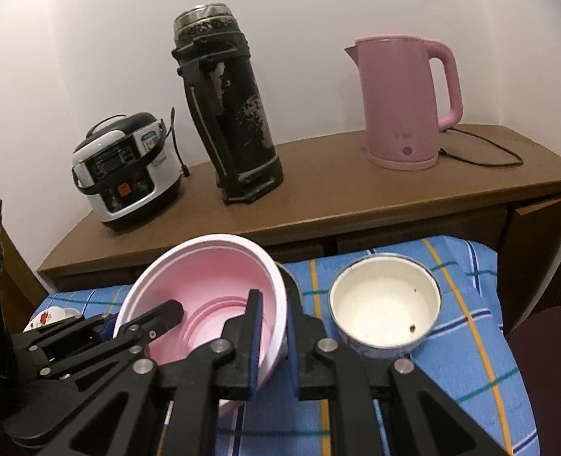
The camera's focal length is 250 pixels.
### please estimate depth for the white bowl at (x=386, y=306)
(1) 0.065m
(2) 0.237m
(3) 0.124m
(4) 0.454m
(2) 0.237m

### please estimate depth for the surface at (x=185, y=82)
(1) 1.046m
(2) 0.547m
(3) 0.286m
(3) 0.286m

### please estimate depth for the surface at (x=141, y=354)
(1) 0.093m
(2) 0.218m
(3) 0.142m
(1) 0.093m

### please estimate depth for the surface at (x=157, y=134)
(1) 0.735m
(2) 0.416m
(2) 0.416m

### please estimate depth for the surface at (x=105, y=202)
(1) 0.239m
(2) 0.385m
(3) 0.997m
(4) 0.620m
(2) 0.385m

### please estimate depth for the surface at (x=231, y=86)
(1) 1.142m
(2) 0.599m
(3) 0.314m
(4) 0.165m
(3) 0.314m

